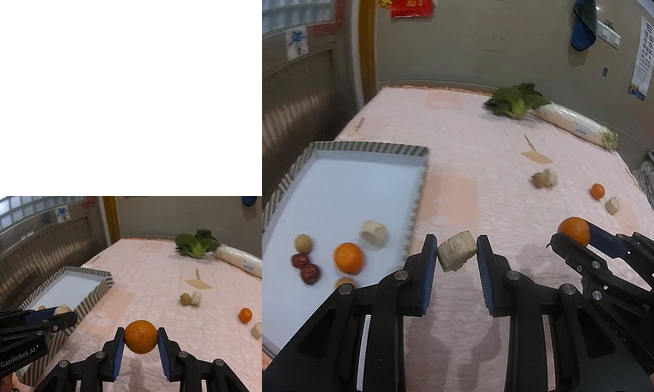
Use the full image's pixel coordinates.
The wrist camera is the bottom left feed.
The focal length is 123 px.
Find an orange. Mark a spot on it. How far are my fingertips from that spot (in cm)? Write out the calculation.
Where the fingertips would meet: pixel (139, 333), depth ≈ 12.9 cm
Orange: pixel (141, 336), depth ≈ 10.5 cm
Ahead = object depth - fingertip depth = 10.5 - 12.9 = -2.4 cm
Right of the fingertips ≈ 0.1 cm
Down from the fingertips ≈ -0.4 cm
Total distance = √(ahead² + right² + down²) = √((-2.4)² + 0.1² + (-0.4)²) = 2.4 cm
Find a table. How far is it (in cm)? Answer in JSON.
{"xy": [158, 278], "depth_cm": 32.8}
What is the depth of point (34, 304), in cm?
29.7
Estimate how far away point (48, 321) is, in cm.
9.9
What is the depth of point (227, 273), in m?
0.33
